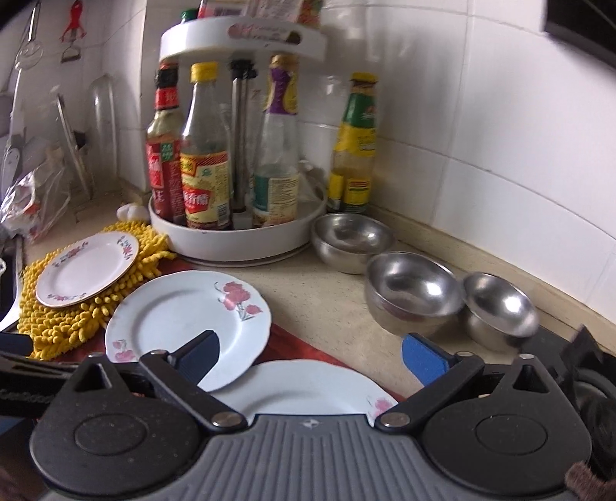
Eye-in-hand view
The surface at (340, 195) vs the surface at (96, 318): is the first one nearer the camera? Answer yes or no. -> No.
Would you say the surface at (417, 232) sits under 26 inches away from the camera? Answer yes or no. -> Yes.
Find the difference in distance from the camera, the surface at (328, 65) versus the surface at (186, 325). I need it in inches. -> 6.5 inches behind.
I want to know how far the surface at (73, 329) is from the camera. I need it in inches. -> Its depth is about 8.9 inches.
Please tell me the depth of the surface at (166, 271) as seen from the camera. I need it in inches. -> Roughly 13.8 inches.
Estimate the distance that separates the surface at (328, 65) and the surface at (96, 318). I need it in inches. -> approx 21.4 inches
